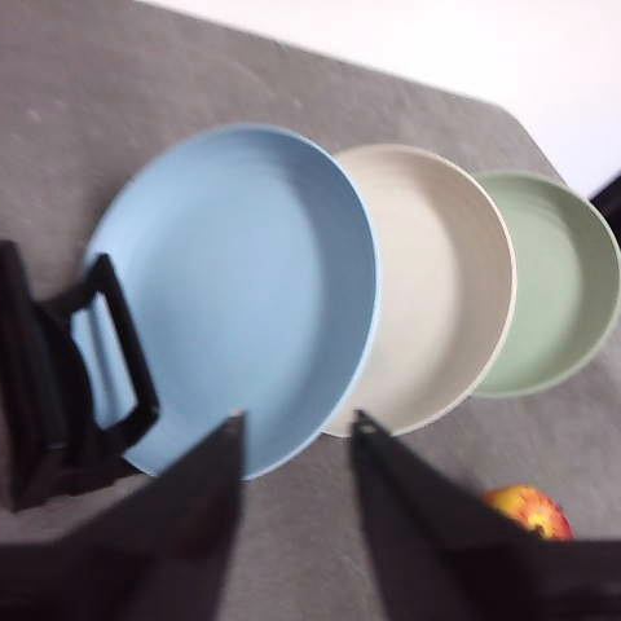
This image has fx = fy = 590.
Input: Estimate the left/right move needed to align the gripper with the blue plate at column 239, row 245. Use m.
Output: 0.04 m left to line up with the blue plate at column 239, row 245.
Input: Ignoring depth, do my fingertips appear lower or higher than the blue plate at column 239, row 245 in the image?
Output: The fingertips are lower in the image.
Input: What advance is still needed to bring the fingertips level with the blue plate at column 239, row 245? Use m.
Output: Roughly 0.23 m ahead of the tips.
